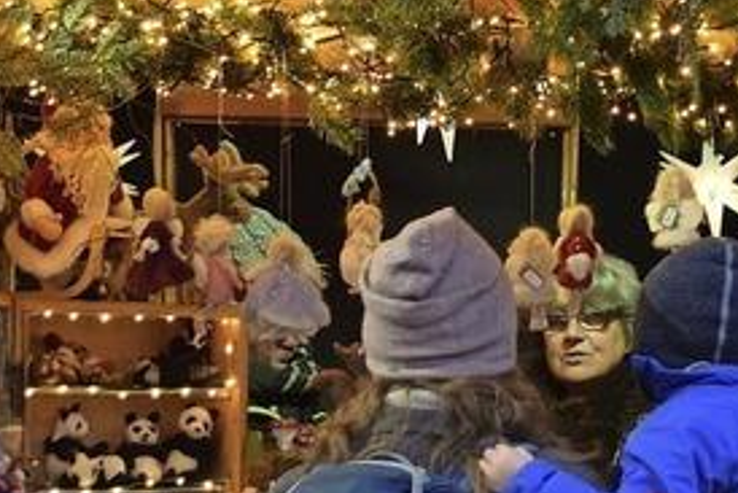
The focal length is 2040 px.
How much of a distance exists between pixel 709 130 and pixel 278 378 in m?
1.34

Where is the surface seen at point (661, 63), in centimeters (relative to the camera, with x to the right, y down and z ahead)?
(69, -43, 483)

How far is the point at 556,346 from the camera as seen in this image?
513 centimetres

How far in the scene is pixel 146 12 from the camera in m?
4.74

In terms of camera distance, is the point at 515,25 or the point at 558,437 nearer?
the point at 558,437

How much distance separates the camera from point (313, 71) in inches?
191

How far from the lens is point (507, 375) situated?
2.80 meters

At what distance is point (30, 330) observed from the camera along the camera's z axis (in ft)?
17.2

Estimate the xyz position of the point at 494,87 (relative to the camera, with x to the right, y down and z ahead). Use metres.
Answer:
(0.30, -0.38, 4.87)

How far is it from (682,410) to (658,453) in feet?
0.29

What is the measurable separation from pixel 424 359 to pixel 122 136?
2804 mm

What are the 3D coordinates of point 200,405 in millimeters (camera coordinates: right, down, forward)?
(-443, 419, 5385)

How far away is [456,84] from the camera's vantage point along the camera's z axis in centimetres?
484

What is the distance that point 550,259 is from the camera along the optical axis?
5080mm

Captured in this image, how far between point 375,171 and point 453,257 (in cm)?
280

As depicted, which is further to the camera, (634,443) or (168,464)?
(168,464)

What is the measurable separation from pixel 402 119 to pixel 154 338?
3.15ft

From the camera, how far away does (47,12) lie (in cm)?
460

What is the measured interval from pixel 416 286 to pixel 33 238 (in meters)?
2.40

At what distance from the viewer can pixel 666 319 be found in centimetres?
292

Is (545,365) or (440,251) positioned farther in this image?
(545,365)
